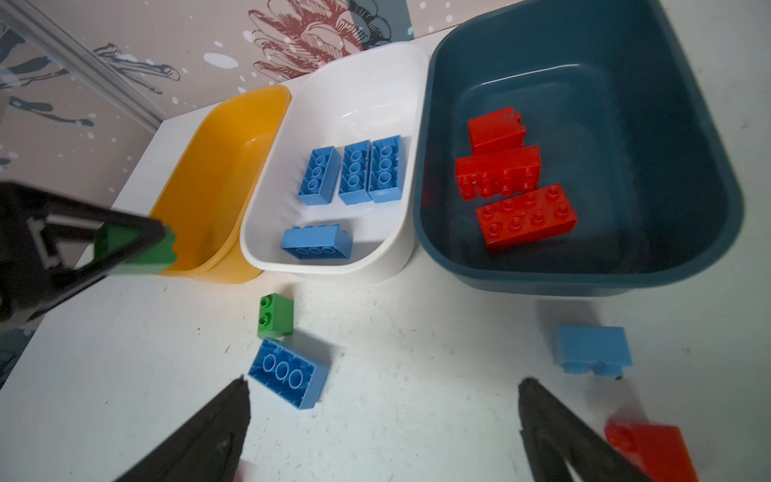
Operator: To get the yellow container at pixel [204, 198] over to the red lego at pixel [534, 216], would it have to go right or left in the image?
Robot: right
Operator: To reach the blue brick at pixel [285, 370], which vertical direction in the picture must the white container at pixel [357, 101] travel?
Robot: down
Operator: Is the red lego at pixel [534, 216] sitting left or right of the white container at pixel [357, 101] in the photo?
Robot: right
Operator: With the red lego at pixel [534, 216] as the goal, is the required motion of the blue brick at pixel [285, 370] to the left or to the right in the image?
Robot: right
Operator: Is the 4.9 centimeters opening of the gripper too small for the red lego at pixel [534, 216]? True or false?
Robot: false
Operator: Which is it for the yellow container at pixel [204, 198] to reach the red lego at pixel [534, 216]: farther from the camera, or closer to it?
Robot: closer
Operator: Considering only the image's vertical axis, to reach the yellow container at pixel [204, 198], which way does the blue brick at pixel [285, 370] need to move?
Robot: up
